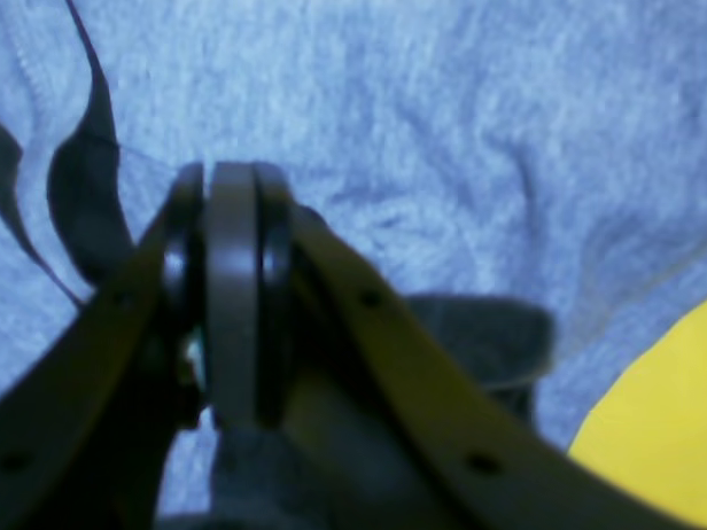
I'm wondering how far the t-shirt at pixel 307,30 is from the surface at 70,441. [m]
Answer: 0.12
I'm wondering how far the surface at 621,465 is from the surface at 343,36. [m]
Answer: 0.14
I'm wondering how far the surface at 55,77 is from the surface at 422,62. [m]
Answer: 0.09
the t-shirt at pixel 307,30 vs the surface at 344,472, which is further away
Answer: t-shirt at pixel 307,30
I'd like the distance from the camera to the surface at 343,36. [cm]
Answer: 15
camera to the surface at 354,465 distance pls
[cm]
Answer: 8
